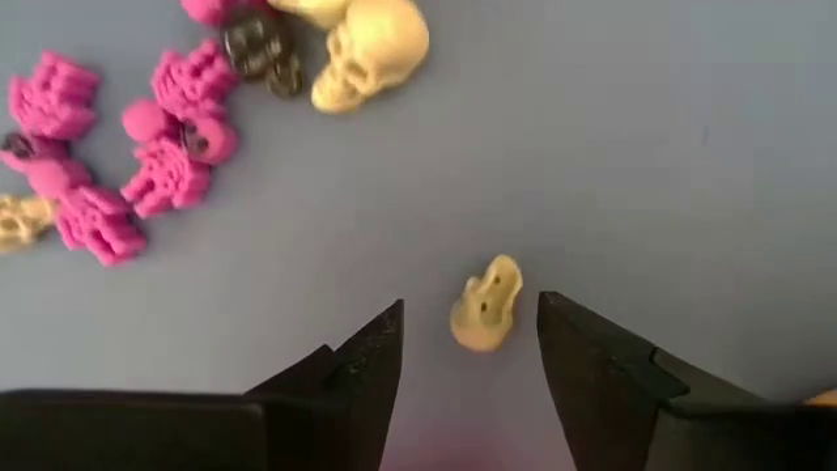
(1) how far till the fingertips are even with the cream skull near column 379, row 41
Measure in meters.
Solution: 0.012 m
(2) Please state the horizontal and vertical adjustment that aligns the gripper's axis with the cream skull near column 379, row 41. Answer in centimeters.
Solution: Left: 2.0 cm, up: 6.5 cm
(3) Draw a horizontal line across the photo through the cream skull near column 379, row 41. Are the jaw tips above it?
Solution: No
